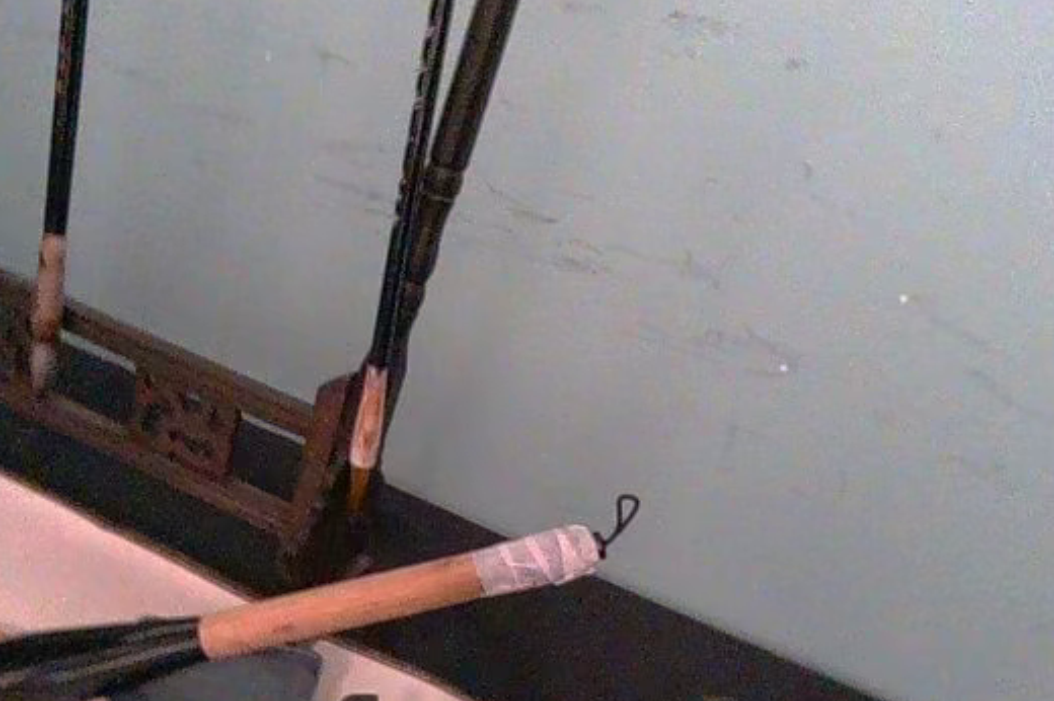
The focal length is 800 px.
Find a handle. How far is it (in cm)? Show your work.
Position in the image: (552, 558)
Edge pixels: (200, 644), (598, 546)
Span in the image = √((598 - 200)² + (644 - 546)²) = 410 px
Real span ≈ 11.5 cm
Distance from the camera = focal length × real span / span in the image = 800 × 11.5 / 410 = 22.4 cm
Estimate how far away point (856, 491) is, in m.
0.423
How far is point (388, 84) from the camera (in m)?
0.413
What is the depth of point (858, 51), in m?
0.351
